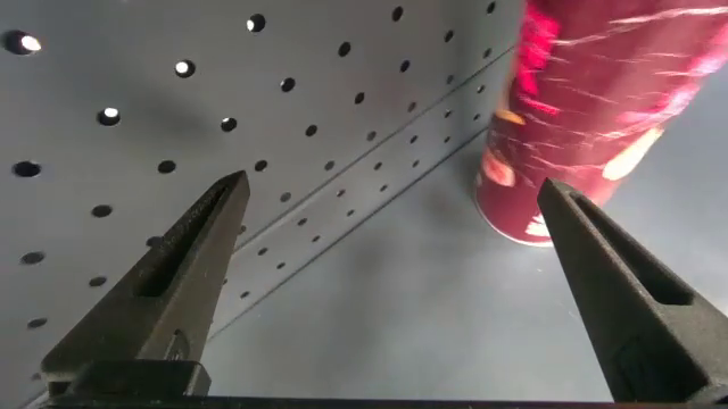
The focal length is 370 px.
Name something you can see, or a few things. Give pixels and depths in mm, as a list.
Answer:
- back can (592, 114): 127 mm

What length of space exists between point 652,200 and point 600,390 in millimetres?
111

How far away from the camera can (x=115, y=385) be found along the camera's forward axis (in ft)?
0.204

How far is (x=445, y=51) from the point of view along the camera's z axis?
0.180 m

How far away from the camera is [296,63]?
138 millimetres

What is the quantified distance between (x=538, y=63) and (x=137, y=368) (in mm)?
138

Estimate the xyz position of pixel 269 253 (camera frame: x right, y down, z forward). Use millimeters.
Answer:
(-50, 26, 200)

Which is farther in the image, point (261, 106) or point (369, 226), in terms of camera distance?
point (369, 226)

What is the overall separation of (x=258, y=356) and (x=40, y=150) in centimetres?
14.5

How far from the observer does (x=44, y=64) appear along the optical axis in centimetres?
9.4

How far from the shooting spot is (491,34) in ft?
0.632

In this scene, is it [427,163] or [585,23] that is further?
[427,163]

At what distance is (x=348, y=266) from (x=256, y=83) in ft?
0.405

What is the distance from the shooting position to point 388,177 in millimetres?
223

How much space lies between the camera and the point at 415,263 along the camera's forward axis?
218 millimetres

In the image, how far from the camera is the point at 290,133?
0.158 meters

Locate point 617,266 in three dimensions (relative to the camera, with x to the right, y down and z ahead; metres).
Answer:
(0.059, 0.014, 0.086)

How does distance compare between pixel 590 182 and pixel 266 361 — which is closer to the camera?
pixel 590 182
